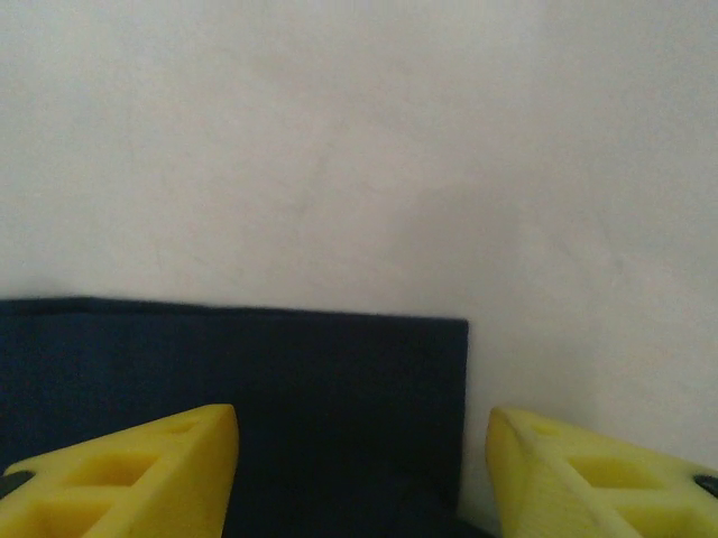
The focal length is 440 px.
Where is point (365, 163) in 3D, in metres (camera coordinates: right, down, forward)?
(0.002, -0.023, 0.097)

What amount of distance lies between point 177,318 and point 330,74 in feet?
0.22

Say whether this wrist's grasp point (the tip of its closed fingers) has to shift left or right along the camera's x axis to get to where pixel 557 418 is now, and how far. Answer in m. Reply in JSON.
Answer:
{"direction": "right", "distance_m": 0.041}

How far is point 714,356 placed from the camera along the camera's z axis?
0.09 meters

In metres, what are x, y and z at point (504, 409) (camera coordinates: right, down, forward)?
(0.029, 0.028, 0.088)

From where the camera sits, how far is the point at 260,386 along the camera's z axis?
0.342 feet

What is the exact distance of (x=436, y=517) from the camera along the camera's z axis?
0.09 meters

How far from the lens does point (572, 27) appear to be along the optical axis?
8.7cm

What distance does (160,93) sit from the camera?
105 millimetres

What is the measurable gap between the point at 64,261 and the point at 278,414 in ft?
0.23

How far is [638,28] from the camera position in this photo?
0.09 metres

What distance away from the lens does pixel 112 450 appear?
0.234ft

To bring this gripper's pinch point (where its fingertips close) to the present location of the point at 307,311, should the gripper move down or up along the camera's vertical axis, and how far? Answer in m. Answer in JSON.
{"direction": "up", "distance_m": 0.024}

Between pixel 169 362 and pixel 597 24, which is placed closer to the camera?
pixel 597 24

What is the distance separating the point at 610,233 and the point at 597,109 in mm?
25

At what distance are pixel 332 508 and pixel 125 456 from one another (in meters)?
0.05

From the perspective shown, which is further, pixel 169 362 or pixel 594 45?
pixel 169 362

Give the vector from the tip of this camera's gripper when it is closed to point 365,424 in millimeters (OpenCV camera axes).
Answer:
(1, 2, 6)

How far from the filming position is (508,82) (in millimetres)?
90

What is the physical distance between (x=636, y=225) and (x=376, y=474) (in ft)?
0.25

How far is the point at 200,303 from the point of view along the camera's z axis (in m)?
0.11

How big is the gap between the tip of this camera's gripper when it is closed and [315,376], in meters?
0.02

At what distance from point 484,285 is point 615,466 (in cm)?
4.0

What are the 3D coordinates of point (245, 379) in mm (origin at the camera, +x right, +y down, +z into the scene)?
(-27, 26, 105)
